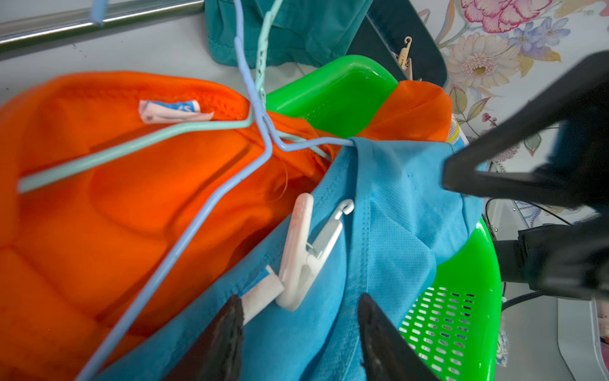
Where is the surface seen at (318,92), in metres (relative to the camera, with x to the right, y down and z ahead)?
(0.012, -0.065, 0.158)

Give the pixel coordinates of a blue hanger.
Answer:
(206,208)

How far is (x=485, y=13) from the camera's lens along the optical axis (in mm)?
450

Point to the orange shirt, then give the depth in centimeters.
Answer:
(99,230), 6.6 centimeters

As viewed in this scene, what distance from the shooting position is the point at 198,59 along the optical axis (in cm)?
21.6

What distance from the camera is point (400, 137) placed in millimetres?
202

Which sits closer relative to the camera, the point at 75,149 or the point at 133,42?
the point at 75,149

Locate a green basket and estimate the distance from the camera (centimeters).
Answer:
(337, 96), 18.5 centimeters

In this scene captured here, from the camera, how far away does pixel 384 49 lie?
287 millimetres

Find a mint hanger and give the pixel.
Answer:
(131, 148)

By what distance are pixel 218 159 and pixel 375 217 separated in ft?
0.34

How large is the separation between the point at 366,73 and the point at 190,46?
176mm

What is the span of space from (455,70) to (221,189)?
2.165 ft

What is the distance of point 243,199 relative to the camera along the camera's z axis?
4.57 inches

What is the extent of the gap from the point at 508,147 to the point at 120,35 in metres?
0.28

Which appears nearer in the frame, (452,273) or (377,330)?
(377,330)

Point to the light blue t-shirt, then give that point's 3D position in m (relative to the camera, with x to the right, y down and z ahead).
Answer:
(405, 203), at (0.075, 0.012, 0.155)

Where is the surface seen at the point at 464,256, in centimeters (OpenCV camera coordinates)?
(16.1, 6.6, 21.1)

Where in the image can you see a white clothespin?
(306, 254)

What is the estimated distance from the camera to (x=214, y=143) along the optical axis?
99 millimetres

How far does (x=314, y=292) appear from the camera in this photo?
0.369ft

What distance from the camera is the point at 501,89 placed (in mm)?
490

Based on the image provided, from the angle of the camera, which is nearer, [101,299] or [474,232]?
[101,299]
